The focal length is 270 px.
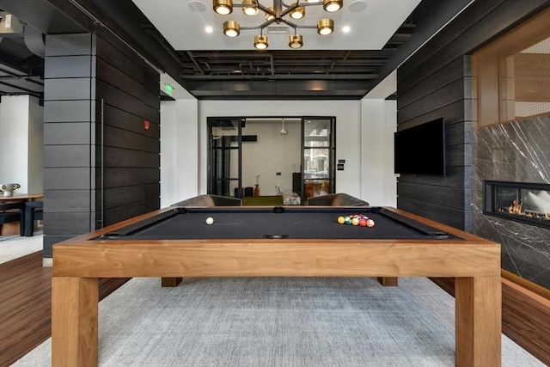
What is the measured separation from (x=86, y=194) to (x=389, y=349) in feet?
10.3

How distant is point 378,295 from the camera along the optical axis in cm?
231

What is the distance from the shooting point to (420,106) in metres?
3.80

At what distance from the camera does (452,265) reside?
1.29m

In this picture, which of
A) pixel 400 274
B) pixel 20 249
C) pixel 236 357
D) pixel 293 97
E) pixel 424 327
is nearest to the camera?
pixel 400 274

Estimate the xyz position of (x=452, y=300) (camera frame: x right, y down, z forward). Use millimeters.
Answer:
(1465, 965, 2240)

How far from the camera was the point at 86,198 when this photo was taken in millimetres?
2938

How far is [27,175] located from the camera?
238 inches

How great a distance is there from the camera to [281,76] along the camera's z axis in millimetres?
5496

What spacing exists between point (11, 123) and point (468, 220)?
8.64 meters

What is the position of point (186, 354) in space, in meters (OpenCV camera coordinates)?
(-0.51, 0.98, 1.56)

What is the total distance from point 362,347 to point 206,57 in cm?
469

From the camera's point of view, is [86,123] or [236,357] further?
[86,123]

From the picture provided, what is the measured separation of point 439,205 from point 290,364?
2.78 metres

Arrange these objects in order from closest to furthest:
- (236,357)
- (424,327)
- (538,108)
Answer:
1. (236,357)
2. (424,327)
3. (538,108)

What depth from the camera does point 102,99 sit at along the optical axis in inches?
120

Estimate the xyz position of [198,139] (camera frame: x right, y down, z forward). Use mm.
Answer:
(-1781, -1015, 6285)

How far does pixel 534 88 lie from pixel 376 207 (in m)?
1.67

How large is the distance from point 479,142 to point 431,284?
1554mm

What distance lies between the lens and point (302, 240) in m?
1.38

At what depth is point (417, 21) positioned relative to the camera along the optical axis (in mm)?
3613

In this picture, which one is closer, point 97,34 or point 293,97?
point 97,34

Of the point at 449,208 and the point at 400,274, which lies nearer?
the point at 400,274
